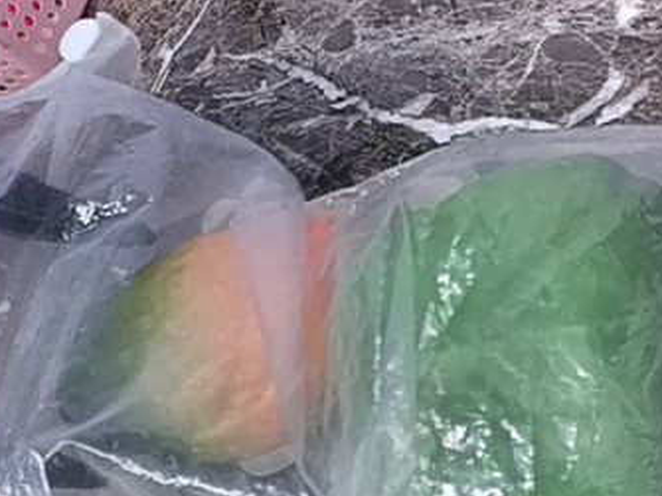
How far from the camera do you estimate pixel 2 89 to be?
44.6 cm

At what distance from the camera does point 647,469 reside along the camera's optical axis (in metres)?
0.084

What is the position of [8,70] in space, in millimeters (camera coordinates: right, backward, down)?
(-222, -426, -128)

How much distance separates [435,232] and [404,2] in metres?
0.167

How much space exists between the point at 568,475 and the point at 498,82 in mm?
145

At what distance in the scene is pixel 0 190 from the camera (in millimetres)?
168

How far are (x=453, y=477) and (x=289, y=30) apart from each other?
0.233m

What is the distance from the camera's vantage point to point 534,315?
0.094 metres

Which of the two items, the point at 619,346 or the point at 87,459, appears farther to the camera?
the point at 87,459

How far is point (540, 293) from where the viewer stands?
0.094 metres

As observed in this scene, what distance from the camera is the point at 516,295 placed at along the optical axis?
0.316ft

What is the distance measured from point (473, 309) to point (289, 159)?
0.157 m

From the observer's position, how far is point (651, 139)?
0.158 metres

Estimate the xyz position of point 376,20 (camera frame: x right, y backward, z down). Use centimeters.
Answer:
(1.8, -25.1, -8.8)

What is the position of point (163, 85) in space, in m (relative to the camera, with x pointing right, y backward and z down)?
(-0.085, -0.334, -0.084)

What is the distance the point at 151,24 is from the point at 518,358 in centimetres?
34.9

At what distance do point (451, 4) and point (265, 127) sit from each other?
8.6 centimetres

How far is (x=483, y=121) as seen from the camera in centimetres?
20.0

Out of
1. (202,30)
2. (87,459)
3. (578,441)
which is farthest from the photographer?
(202,30)

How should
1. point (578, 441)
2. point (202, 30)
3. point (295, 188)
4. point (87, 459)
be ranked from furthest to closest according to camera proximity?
point (202, 30) > point (295, 188) > point (87, 459) > point (578, 441)

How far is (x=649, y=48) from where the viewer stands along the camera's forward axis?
17.5 cm

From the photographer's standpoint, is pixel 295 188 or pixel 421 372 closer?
pixel 421 372

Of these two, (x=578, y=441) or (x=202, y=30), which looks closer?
(x=578, y=441)
